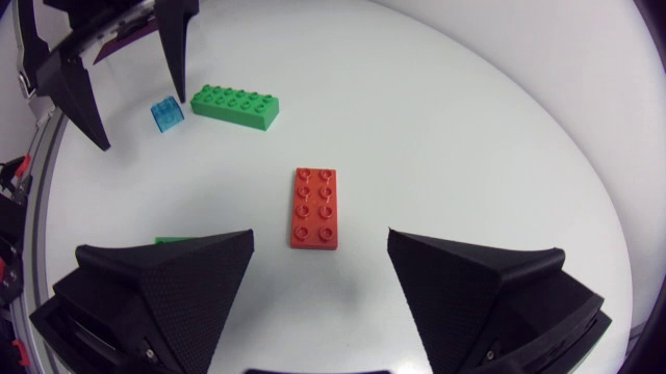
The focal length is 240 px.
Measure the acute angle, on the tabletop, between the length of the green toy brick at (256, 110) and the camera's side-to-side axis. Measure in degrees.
approximately 17 deg

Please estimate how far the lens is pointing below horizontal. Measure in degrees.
approximately 57 deg

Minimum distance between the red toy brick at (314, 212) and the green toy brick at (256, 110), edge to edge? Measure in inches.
approximately 2.4 in

